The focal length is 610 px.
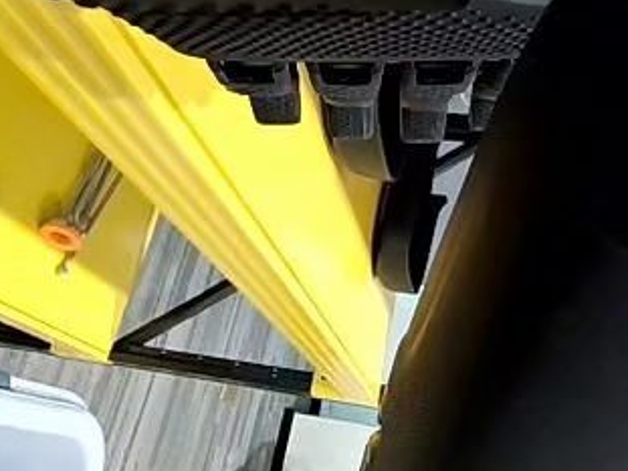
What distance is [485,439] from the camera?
6.8cm

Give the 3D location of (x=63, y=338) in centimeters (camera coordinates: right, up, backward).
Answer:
(-30.3, -12.3, -81.8)

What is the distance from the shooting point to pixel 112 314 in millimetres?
891

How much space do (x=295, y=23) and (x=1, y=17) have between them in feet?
0.511

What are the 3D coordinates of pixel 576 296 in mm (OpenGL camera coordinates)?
(24, -6, -55)

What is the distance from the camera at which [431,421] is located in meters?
0.073

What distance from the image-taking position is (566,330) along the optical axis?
0.057 meters

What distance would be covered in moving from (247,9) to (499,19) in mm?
30

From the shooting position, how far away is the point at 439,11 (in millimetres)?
63

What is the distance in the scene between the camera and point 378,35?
3.15 inches

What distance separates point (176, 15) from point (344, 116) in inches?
2.77

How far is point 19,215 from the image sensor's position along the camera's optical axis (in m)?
0.705

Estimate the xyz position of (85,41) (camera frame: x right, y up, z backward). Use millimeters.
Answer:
(-69, 59, -192)

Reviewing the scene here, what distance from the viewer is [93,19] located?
0.188 metres

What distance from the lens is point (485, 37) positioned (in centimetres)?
7.6

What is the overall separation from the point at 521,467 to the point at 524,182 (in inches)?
1.28
